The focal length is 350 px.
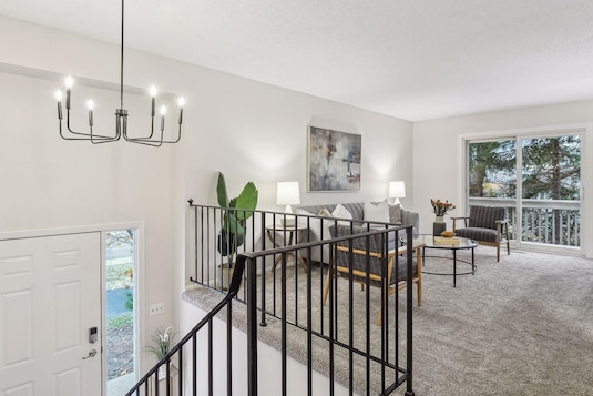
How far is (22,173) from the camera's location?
304 cm

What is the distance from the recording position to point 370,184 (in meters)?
6.06

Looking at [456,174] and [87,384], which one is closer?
[87,384]

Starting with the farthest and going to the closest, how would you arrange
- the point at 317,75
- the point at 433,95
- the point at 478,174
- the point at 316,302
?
the point at 478,174 > the point at 433,95 > the point at 317,75 > the point at 316,302

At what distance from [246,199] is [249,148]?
0.90 metres

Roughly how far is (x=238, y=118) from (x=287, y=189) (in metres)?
1.02

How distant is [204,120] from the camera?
3.84 meters

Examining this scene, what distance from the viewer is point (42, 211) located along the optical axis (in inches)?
124

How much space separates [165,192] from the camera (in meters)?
3.85

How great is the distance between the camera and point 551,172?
214 inches

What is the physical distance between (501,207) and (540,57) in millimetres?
3082

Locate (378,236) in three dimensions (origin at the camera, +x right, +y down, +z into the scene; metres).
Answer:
(0.71, 0.33, 3.01)

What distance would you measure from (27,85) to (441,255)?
540 cm

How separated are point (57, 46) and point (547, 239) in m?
6.86

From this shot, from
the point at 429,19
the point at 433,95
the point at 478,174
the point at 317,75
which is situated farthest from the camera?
the point at 478,174

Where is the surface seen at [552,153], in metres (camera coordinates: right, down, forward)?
(4.09, -0.71, 5.41)

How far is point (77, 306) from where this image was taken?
11.0ft

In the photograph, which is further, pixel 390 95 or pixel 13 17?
pixel 390 95

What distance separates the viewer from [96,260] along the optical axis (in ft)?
11.4

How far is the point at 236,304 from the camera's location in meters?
3.32

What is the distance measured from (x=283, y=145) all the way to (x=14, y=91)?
8.86 feet

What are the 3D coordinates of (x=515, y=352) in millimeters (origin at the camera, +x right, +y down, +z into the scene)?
(1519, 1062, 2402)

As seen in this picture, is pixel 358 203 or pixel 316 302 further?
pixel 358 203
